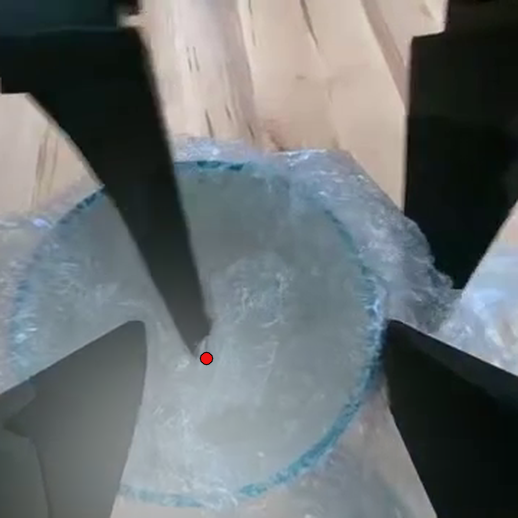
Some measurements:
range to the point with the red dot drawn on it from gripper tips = 0.021 m.
